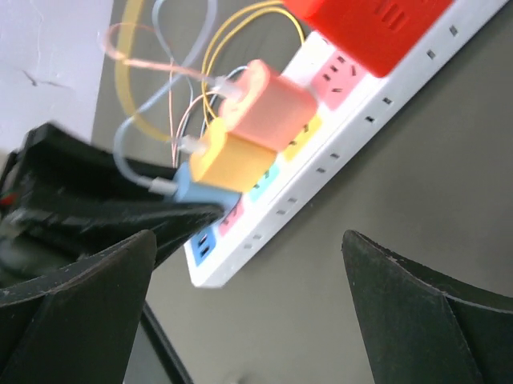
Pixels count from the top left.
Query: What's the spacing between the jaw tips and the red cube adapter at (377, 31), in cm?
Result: approx. 11.0 centimeters
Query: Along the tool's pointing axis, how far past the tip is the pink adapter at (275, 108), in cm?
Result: approx. 7.2 centimeters
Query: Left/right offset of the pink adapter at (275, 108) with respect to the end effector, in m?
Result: 0.015 meters right
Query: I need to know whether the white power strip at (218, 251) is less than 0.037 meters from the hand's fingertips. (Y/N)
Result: N
